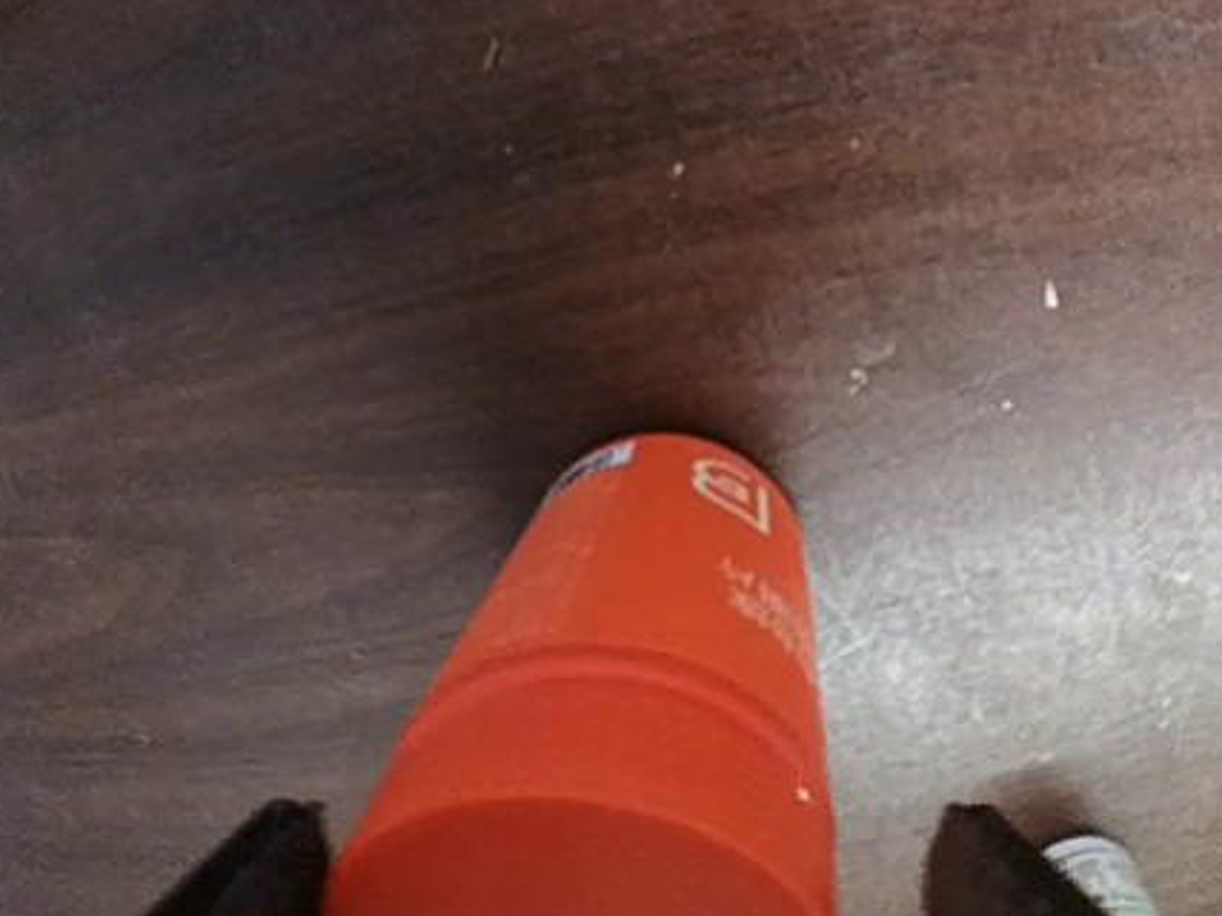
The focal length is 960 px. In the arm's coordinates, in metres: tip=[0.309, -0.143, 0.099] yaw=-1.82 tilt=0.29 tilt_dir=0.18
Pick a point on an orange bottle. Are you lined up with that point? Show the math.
Orange bottle: at (593, 843)
Where the gripper would land: (634, 863)
Error right in the picture ~ -0.001 m
Error up in the picture ~ 0.016 m
Picture right, in the arm's axes = (cos(yaw), sin(yaw)) = (cos(-1.82), sin(-1.82)) = (-0.247, -0.969)
Picture up, in the arm's axes = (-sin(yaw), cos(yaw)) = (0.969, -0.247)
Move = error right * picture right + error up * picture up = -0.001 * (-0.247, -0.969) + 0.016 * (0.969, -0.247) = (0.016, -0.003) m
Goal = tip + move = (0.309, -0.143) + (0.016, -0.003) = (0.325, -0.146) m
Length of the move = sqrt(0.016**2 + (-0.003)**2) = 0.016 m
Lined up (within 0.02 m)? 0.016 < 0.02, so yes
